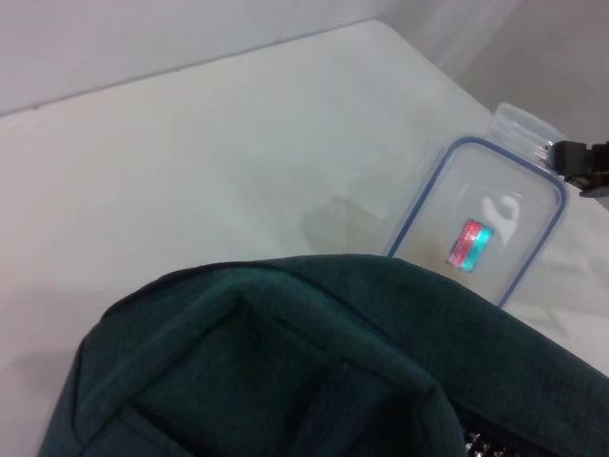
Need the closer of the spot at (502, 11) and the spot at (90, 64) to the camera. Answer in a sentence.
Answer:
Looking at the spot at (502, 11) and the spot at (90, 64), the camera sits closer to the spot at (90, 64).
quick q: the spot at (517, 316) farther from cam than the spot at (383, 52)? Yes or no?
Answer:
No
What distance separates the spot at (377, 190) from the camera? Answer in a sentence.
Answer:
Measured from the camera, the spot at (377, 190) is 52.5 cm away.
If I'm looking through this camera, how far away is the spot at (477, 45)? Answer in a sentence.
Answer:
The camera's distance to the spot at (477, 45) comes out to 150.3 cm.
